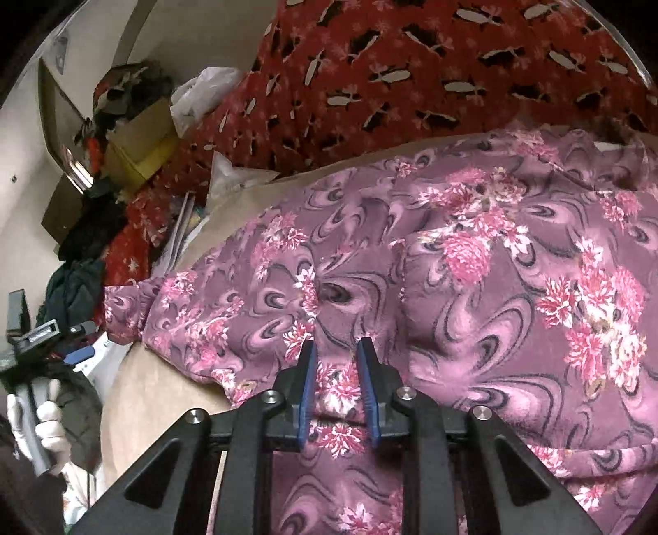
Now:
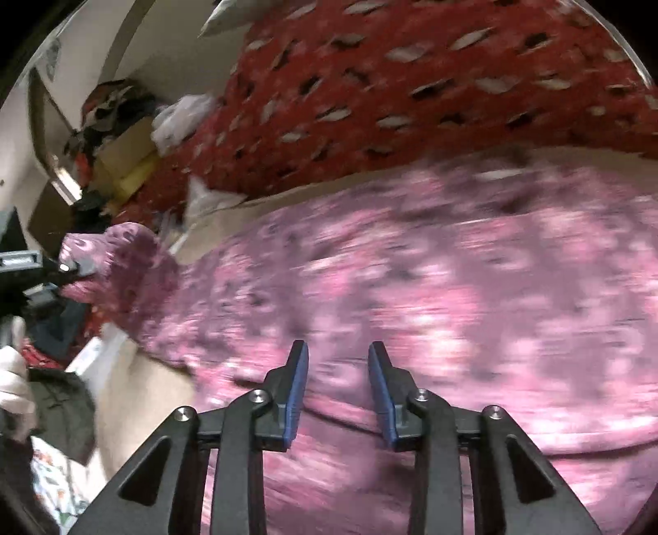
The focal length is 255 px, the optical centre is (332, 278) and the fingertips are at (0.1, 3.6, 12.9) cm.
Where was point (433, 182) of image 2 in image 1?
[540, 146]
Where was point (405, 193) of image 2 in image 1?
[514, 154]
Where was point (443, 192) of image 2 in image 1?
[558, 156]
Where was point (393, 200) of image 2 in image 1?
[502, 161]
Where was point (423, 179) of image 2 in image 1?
[526, 141]
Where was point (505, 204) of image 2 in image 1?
[617, 178]
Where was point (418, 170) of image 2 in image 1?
[517, 132]
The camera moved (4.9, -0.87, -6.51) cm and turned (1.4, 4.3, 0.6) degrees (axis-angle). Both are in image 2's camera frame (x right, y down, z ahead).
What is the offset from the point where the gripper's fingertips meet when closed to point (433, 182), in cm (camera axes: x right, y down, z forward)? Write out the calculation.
Same point in image 1: (540, 146)
Lens distortion: too large to triangulate
Depth ≈ 19.0 cm
Right of the camera ≈ 8.4 cm
Down from the camera ≈ -8.0 cm
From the fingertips = (right, down, depth) − fingertips = (8.4, -8.0, 19.0) − (0.1, 3.6, 12.9) = (8.3, -11.6, 6.1) cm
Between the fingers? no
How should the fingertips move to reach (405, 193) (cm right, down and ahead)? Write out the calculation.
Same point in image 1: (514, 154)
Lens distortion: too large to triangulate
Depth ≈ 19.9 cm
Right of the camera ≈ 6.1 cm
Down from the camera ≈ -7.2 cm
From the fingertips = (right, down, depth) − fingertips = (6.1, -7.2, 19.9) − (0.1, 3.6, 12.9) = (6.0, -10.8, 7.0) cm
Between the fingers? no
